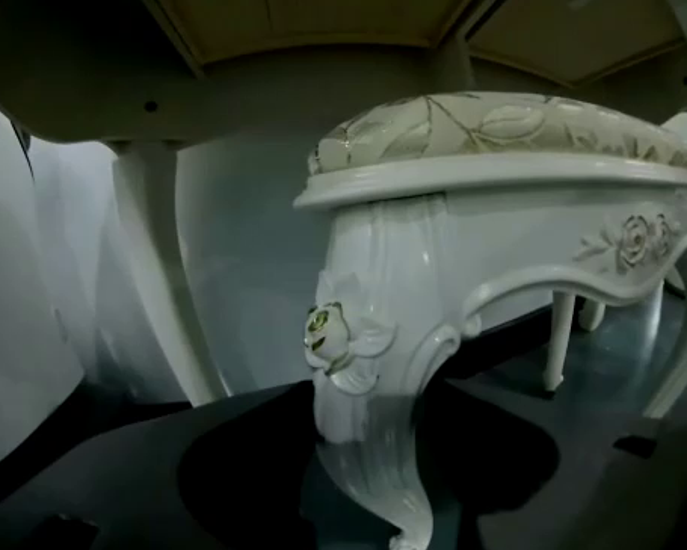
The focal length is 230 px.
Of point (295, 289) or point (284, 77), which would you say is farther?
point (295, 289)

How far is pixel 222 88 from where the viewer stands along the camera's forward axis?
9.22 inches

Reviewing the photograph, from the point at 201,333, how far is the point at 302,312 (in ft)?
0.54

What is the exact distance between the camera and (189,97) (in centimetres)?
22.7

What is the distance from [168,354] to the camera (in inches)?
11.63

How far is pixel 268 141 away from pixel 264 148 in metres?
0.01

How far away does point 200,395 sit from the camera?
0.31 metres

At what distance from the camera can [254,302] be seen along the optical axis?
36.9cm

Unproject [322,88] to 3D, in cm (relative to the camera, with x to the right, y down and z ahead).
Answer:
(-3.3, -25.4, 25.9)

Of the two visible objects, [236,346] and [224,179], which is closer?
[224,179]

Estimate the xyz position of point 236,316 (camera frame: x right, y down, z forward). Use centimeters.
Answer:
(-18.3, 7.1, 37.2)

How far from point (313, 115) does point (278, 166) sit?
9.0 cm

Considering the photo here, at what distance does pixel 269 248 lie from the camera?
350mm

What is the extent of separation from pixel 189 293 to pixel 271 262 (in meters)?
0.14

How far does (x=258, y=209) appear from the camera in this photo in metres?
0.33

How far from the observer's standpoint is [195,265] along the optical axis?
343 mm

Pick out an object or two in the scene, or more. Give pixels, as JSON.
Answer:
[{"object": "stool", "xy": [512, 165]}]

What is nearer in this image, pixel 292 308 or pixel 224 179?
pixel 224 179
